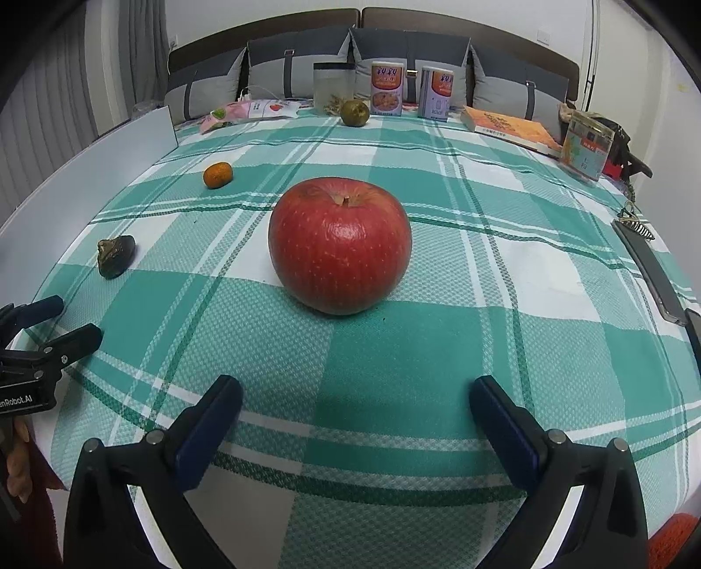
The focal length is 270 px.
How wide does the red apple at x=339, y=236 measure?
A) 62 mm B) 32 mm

A)

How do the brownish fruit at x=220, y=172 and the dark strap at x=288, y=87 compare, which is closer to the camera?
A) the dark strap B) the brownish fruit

B)

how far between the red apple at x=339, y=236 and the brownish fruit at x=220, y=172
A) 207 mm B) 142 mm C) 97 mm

A)

